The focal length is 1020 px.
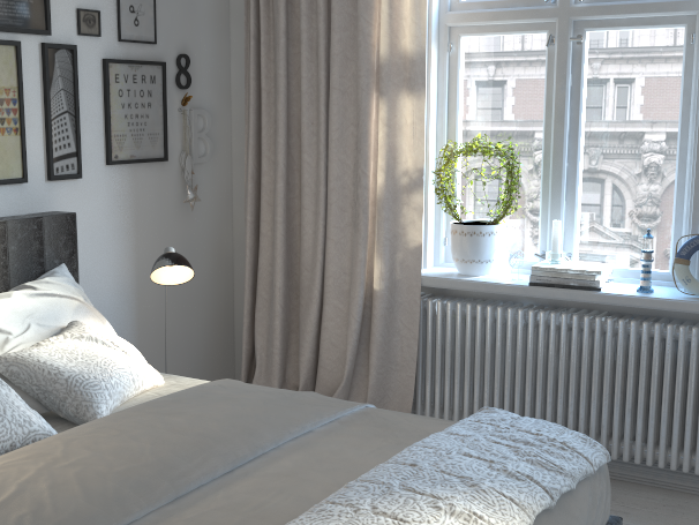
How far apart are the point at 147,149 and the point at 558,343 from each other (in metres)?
1.86

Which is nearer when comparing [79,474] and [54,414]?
[79,474]

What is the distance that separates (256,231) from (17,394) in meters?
1.76

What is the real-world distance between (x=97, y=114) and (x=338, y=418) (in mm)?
1767

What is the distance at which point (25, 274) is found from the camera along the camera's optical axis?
139 inches

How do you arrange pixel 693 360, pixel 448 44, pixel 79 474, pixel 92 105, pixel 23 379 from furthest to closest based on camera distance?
pixel 448 44, pixel 92 105, pixel 693 360, pixel 23 379, pixel 79 474

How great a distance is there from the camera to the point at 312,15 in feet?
13.9

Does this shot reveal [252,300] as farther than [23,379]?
Yes

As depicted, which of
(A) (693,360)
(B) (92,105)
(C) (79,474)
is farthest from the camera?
(B) (92,105)

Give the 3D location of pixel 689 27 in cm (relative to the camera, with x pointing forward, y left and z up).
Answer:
(382, -123, 85)

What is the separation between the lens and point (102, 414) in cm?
285

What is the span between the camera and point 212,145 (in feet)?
15.2

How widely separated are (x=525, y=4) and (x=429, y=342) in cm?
140

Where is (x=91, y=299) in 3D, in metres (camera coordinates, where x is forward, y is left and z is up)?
(4.06, 1.03, -0.15)

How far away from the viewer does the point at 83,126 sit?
395cm

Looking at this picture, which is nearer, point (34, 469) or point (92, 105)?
point (34, 469)

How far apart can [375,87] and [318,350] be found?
1138 mm

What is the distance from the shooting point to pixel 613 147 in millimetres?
4030

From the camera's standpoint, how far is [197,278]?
4639 mm

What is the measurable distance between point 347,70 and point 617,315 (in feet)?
4.70

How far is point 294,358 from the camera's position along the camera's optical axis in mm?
4466

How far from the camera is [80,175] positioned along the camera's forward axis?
12.9 ft

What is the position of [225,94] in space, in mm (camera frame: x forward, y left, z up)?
(4719, 572, 774)
